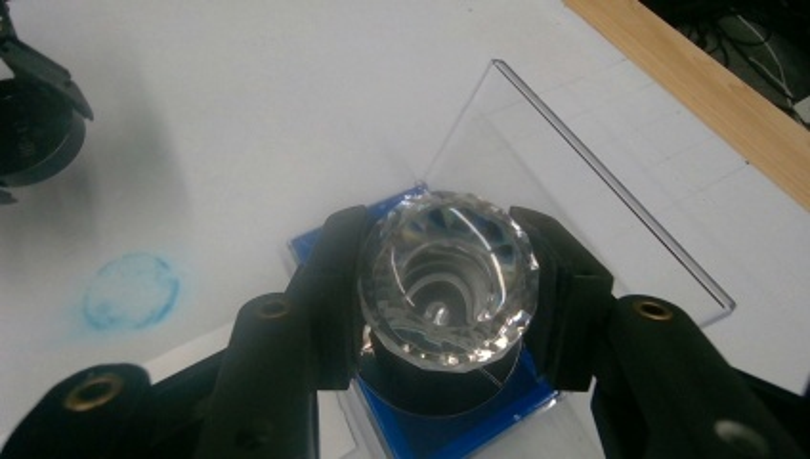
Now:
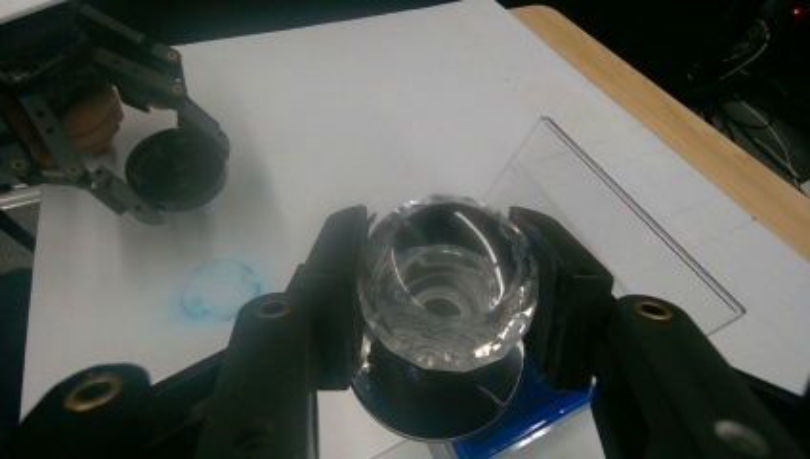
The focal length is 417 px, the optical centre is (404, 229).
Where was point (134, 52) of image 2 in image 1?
out of view
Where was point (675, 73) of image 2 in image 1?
out of view
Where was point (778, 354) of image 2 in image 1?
[767, 320]
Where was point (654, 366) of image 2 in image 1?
on the gripper
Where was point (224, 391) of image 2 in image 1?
on the gripper
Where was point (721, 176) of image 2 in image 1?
[713, 112]
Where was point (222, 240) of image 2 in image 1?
[132, 230]
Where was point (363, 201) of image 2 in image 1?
[299, 171]
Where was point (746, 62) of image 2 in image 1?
out of view
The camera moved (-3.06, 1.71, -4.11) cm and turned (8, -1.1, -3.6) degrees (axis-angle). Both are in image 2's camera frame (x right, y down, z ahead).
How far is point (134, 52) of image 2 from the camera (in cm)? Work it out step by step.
Match in image 1: out of view, so can't triangulate
Depth by eye ≈ 24.6 cm
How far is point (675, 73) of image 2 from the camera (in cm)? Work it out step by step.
Match in image 1: out of view, so can't triangulate
Depth by eye ≈ 144.8 cm
